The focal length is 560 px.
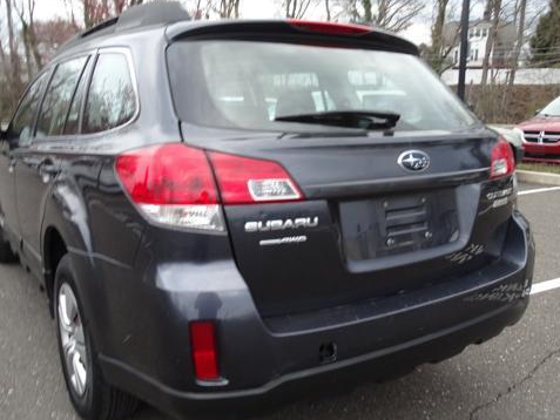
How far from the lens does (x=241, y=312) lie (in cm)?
175

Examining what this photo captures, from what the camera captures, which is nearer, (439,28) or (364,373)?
(364,373)

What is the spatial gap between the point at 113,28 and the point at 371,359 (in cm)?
197

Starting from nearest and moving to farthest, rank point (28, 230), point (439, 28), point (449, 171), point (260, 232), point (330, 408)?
point (260, 232) → point (449, 171) → point (330, 408) → point (28, 230) → point (439, 28)

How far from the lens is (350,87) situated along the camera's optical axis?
2.36 metres

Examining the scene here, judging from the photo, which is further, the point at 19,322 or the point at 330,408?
the point at 19,322

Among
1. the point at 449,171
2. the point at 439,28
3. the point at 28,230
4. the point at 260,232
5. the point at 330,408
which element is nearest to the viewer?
the point at 260,232

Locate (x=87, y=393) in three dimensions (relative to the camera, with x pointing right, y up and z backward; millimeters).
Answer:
(-820, -782, -2373)

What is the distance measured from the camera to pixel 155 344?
1.82m

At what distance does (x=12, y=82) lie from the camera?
44658 mm

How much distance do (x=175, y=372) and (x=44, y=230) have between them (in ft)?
4.27

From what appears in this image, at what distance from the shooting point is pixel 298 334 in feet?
5.97

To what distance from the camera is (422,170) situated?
2.10m

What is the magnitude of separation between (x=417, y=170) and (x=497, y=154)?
0.57 metres

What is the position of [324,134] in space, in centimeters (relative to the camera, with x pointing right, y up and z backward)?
(16, 27, -199)

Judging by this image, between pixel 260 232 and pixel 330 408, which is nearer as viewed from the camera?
pixel 260 232

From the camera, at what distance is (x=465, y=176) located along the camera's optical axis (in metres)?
2.25

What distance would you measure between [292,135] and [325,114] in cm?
25

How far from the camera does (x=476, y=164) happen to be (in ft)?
7.57

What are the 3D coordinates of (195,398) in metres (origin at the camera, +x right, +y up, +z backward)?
(-0.27, -0.60, -1.80)

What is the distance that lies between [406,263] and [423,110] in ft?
2.45

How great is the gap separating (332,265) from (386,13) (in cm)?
3024

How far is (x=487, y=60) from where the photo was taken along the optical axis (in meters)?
23.2
